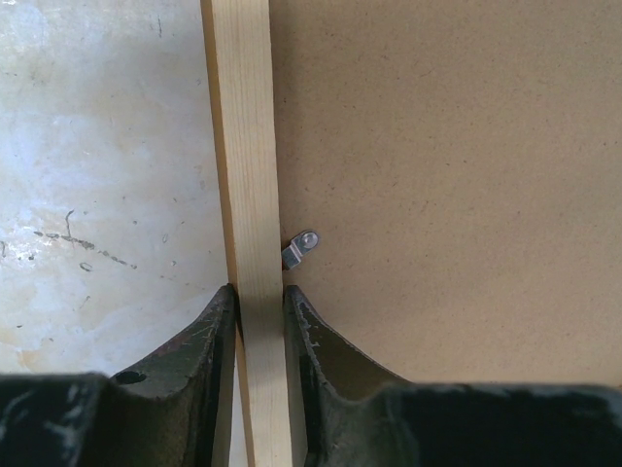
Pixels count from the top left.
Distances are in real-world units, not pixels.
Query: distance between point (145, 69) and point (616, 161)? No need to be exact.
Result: 19 centimetres
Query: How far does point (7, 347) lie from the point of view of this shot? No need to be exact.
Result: 13 centimetres
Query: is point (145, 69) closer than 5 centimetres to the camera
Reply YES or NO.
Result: NO
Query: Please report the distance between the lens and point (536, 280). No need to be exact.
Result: 19 centimetres
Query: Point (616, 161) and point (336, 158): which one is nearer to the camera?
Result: point (336, 158)
